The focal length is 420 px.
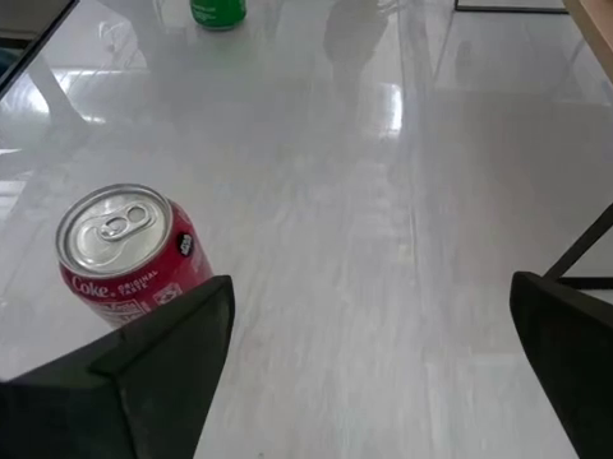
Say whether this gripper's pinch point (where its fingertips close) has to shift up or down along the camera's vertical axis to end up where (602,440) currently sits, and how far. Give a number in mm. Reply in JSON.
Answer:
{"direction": "down", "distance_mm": 20}

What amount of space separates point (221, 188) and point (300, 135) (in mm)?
97

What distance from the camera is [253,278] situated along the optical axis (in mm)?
331

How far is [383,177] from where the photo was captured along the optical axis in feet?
1.261

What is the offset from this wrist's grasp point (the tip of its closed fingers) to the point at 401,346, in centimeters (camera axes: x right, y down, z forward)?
(5.1, 6.6, 18.8)

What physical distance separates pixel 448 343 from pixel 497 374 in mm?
38

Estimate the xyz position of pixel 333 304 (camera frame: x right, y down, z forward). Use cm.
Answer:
(2.1, 5.7, 31.6)

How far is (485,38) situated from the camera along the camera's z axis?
1.663 feet

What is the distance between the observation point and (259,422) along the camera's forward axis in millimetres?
272

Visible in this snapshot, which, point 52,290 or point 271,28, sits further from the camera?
point 271,28

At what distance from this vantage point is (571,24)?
52.3 centimetres

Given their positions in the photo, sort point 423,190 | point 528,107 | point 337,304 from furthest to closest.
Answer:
1. point 528,107
2. point 423,190
3. point 337,304

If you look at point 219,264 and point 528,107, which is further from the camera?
point 528,107

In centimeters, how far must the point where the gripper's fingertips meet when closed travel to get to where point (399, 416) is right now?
19.9

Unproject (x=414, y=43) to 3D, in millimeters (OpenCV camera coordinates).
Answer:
(133, -229, 502)

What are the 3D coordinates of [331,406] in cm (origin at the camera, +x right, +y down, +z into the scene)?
(1.7, 11.9, 27.6)

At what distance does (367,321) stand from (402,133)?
0.676ft

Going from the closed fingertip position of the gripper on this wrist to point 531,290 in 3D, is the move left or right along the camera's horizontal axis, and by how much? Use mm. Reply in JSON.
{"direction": "right", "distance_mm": 35}

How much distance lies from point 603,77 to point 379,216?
1.134ft

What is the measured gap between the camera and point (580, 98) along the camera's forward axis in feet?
1.446

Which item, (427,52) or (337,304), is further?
(427,52)

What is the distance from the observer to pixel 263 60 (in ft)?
1.597

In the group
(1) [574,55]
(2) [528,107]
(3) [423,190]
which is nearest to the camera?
(3) [423,190]

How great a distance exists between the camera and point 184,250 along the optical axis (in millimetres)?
212

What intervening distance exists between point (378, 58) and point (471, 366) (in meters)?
0.364

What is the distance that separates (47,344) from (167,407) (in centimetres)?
28.6

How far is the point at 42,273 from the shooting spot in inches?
13.35
